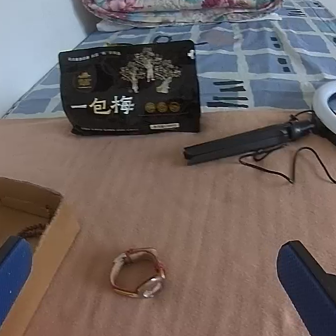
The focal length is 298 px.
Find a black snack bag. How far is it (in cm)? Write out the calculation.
Pixel: (133, 97)
Edges: (127, 44), (132, 134)
Size in the image = √((132 − 127)² + (134 − 44)²) = 90 px
Physical size ≈ 15.1 cm
Distance = focal length × physical size ÷ size in the image = 298 × 15.1 ÷ 90 = 50.0 cm
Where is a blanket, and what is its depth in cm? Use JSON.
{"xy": [246, 227], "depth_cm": 33.9}
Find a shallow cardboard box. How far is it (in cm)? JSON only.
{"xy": [53, 254], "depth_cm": 32.0}
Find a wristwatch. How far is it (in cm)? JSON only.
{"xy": [138, 279], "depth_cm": 31.1}
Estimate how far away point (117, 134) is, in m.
0.522
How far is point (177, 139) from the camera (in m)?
0.488
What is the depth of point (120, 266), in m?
0.325
